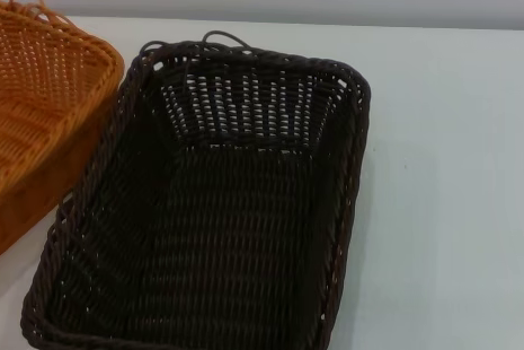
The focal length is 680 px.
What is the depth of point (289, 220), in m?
0.599
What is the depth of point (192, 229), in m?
0.592
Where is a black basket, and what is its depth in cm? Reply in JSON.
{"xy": [207, 225], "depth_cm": 59.6}
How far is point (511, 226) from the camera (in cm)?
60.3
